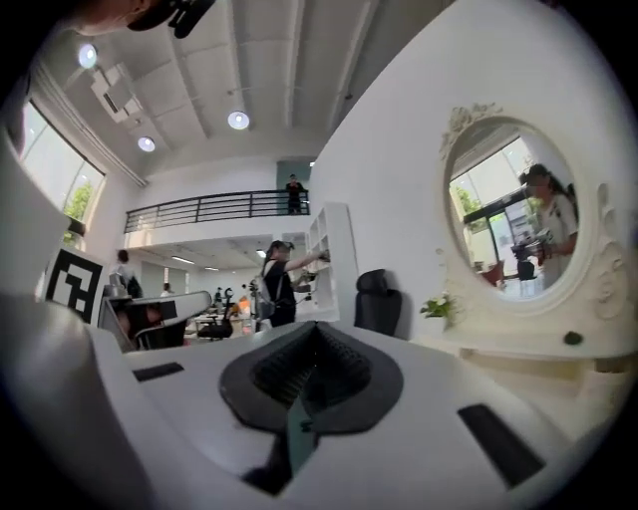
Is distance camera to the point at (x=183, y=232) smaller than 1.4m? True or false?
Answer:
False.
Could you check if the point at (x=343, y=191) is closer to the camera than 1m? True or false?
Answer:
False.
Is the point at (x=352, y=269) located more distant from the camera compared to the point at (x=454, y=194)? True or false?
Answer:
True.
